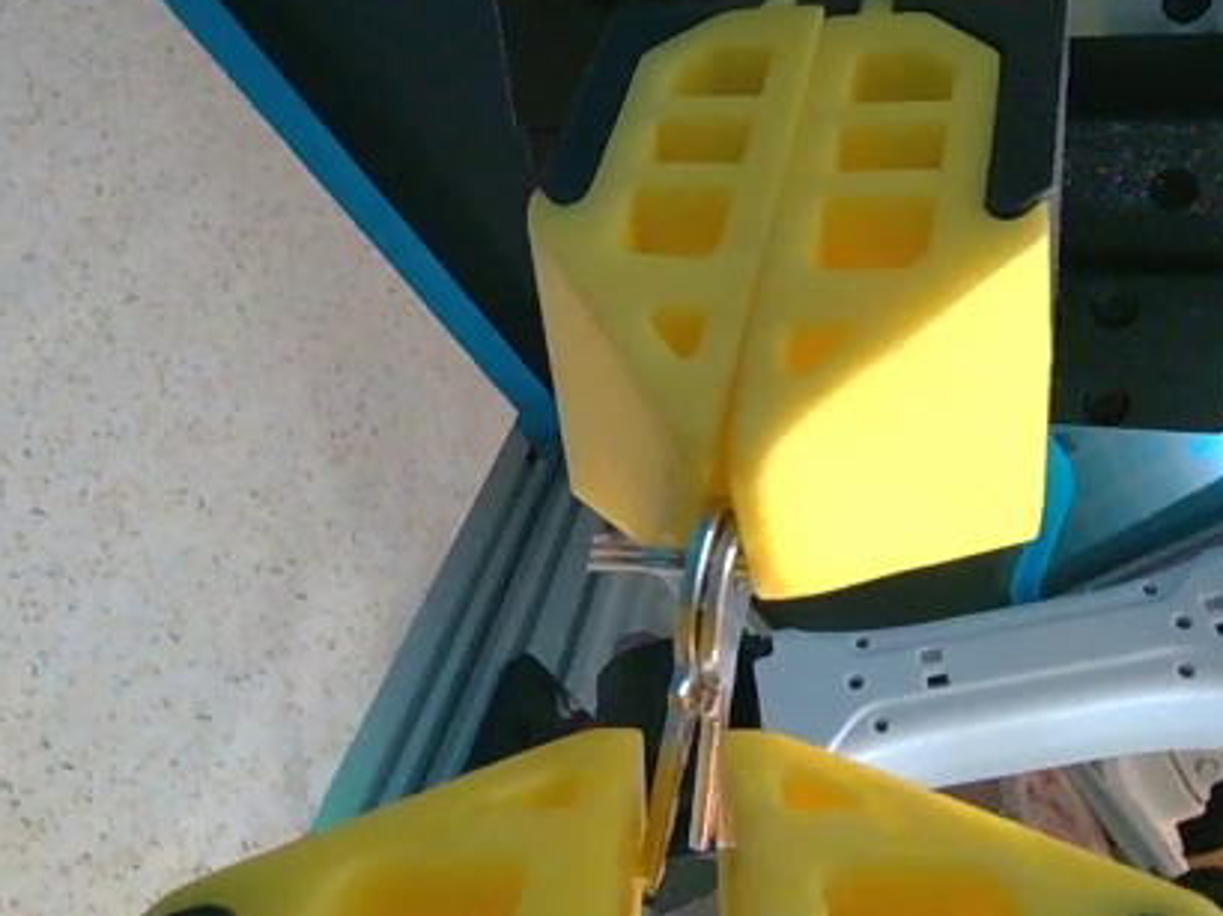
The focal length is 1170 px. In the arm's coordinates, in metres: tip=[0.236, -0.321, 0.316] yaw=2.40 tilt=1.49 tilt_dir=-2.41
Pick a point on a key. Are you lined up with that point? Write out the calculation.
Key: pixel (708, 619)
Where the gripper would land, going straight down: below the picture
Gap right in the picture ≈ -0.007 m
Gap up in the picture ≈ 0.009 m
Picture right, in the arm's axes = (cos(yaw), sin(yaw)) = (cos(2.40), sin(2.40)) = (-0.737, 0.675)
Picture up, in the arm's axes = (-sin(yaw), cos(yaw)) = (-0.675, -0.737)
Move = gap right × picture right + gap up × picture up = -0.007 × (-0.737, 0.675) + 0.009 × (-0.675, -0.737) = (-0.001, -0.011) m
Goal = tip + move = (0.236, -0.321) + (-0.001, -0.011) = (0.235, -0.332) m
Distance to move = √((-0.001)² + (-0.011)²) = 0.011 m
Lined up (within 0.02 m)? 0.011 < 0.02, so yes
